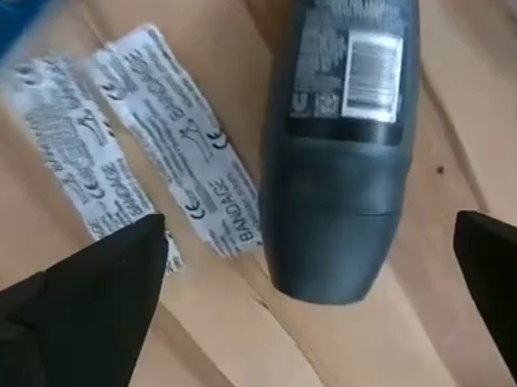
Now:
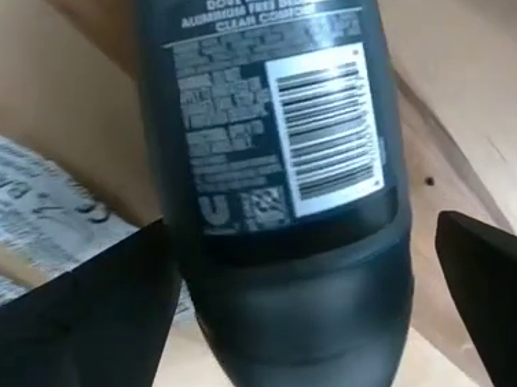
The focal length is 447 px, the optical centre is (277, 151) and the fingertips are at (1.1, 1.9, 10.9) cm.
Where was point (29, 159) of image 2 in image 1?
[193, 93]
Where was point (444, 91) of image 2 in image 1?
[459, 107]
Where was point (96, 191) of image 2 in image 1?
[225, 125]
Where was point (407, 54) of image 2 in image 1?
[435, 68]
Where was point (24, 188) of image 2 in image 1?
[180, 114]
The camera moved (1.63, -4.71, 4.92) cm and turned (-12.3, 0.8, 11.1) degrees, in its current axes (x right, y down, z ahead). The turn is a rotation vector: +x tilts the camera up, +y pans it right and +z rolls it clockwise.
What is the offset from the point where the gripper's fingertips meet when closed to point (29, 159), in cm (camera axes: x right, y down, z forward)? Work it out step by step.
Match in image 1: (193, 93)
Lens distortion: small
Without the rotation = (193, 93) rotated by (12.3, -0.8, -11.1) degrees = (163, 11)
Parallax in y = 11 - 159 = -148 px
Pixels from centre = 11 - 151 = -140 px
Depth = (focal length * move down - pixels from centre * move ahead) / parallax = (447 * (-4.71) - (-140) * 4.92) / (-148) = (-2105.37 - (-688.8)) / (-148) = -1416.57 / (-148) = 9.6 cm
Right of the camera = (x - centre x) * depth / focal length = (29 - 277) * 9.6 / 447 = -5.3 cm
Down from the camera = (y - centre y) * depth / focal length = (159 - 151) * 9.6 / 447 = 0.2 cm
From the fingertips = (right, down, depth) - fingertips = (-5.3, 0.2, 9.6) - (1.1, 1.9, 10.9) = (-6.4, -1.7, -1.3) cm
Would the fingertips close on that exact spot? no
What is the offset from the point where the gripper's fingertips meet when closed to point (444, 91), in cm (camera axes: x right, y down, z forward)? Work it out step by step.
Match in image 1: (459, 107)
Lens distortion: small
Without the rotation = (459, 107) rotated by (12.3, -0.8, -11.1) degrees = (439, -29)
Parallax in y = -29 - 91 = -120 px
Pixels from centre = -29 - 151 = -180 px
Depth = (focal length * move down - pixels from centre * move ahead) / parallax = (447 * (-4.71) - (-180) * 4.92) / (-120) = (-2105.37 - (-885.6)) / (-120) = -1219.77 / (-120) = 10.2 cm
Right of the camera = (x - centre x) * depth / focal length = (444 - 277) * 10.2 / 447 = 3.8 cm
Down from the camera = (y - centre y) * depth / focal length = (91 - 151) * 10.2 / 447 = -1.4 cm
From the fingertips = (right, down, depth) - fingertips = (3.8, -1.4, 10.2) - (1.1, 1.9, 10.9) = (2.7, -3.3, -0.7) cm
Would the fingertips close on that exact spot? no
